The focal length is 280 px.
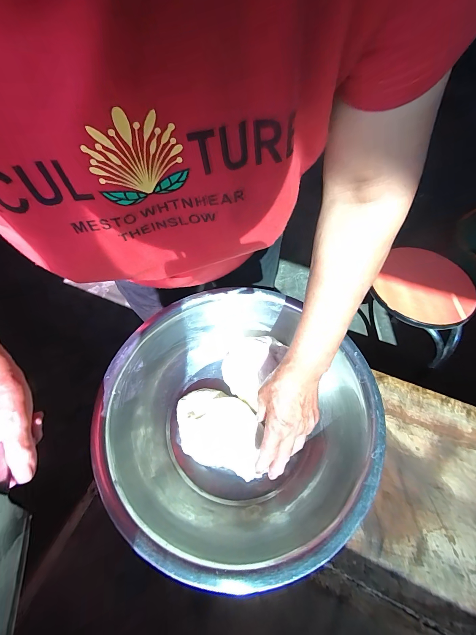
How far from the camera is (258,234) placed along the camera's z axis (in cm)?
23.6

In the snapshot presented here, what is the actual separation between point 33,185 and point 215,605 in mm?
506

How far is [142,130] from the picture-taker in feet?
0.508

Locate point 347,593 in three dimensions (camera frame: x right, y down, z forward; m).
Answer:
(0.140, 0.354, 0.360)

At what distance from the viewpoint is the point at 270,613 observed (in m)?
0.346

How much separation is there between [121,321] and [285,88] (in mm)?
1407

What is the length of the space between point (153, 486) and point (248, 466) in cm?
13.6

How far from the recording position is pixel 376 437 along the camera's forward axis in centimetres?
35.5

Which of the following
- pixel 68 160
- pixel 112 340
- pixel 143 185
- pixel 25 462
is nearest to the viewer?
pixel 68 160

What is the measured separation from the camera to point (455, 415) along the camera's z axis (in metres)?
0.483

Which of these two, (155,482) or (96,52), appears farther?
(155,482)

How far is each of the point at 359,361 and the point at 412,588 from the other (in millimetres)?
292

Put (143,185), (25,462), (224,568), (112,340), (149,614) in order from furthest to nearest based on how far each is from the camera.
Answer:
1. (112,340)
2. (149,614)
3. (224,568)
4. (25,462)
5. (143,185)

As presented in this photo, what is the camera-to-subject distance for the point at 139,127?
0.153 metres

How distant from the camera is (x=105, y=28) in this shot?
4.64 inches

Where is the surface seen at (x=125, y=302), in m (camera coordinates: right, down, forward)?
(-0.557, -0.072, 1.383)

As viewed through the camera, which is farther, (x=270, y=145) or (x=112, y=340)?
(x=112, y=340)

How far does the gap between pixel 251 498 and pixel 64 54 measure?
502 mm

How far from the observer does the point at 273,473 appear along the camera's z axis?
0.369m

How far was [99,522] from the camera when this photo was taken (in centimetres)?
41.6

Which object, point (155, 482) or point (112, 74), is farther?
point (155, 482)

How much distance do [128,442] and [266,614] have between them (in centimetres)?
27.7

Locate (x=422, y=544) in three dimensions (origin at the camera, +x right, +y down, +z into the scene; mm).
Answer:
(255, 312, 387)
